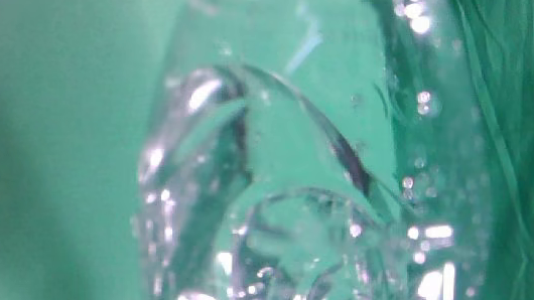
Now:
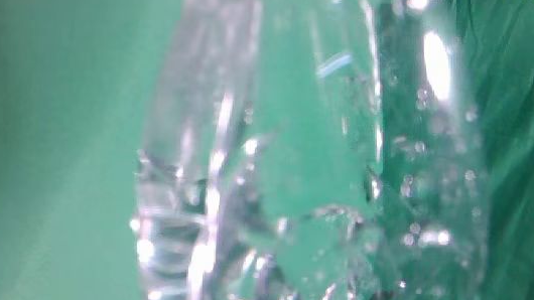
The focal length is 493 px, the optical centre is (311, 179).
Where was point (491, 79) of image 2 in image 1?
[530, 73]
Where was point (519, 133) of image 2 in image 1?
out of view
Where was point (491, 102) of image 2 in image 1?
out of view
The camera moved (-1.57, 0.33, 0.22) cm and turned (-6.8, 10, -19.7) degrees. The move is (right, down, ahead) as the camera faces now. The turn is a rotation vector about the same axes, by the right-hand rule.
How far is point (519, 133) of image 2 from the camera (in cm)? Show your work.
In image 1: out of view, so can't triangulate
Estimated depth ~ 35.3 cm
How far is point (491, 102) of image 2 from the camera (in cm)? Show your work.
In image 1: out of view, so can't triangulate
Estimated depth ~ 36.0 cm
